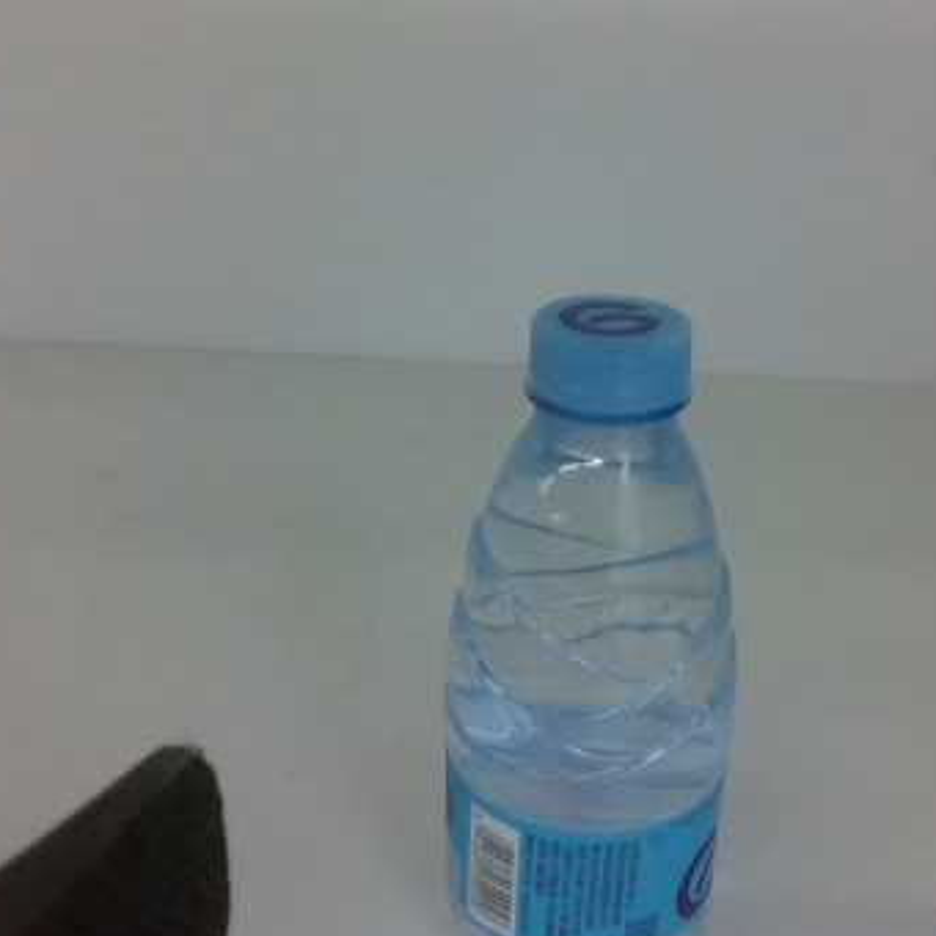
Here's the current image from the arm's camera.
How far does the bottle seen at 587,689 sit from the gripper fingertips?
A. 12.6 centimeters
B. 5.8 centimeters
A.
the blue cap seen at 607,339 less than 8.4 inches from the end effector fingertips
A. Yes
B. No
A.
